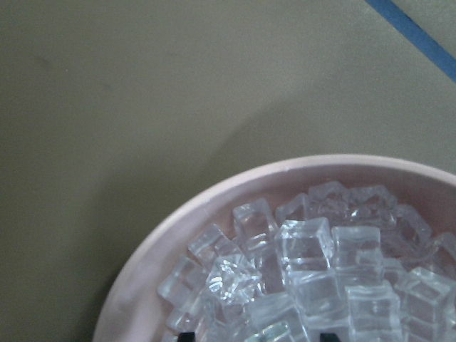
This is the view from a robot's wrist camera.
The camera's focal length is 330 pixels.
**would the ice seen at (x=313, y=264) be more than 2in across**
No.

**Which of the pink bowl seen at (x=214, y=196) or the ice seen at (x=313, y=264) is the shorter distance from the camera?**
The pink bowl.

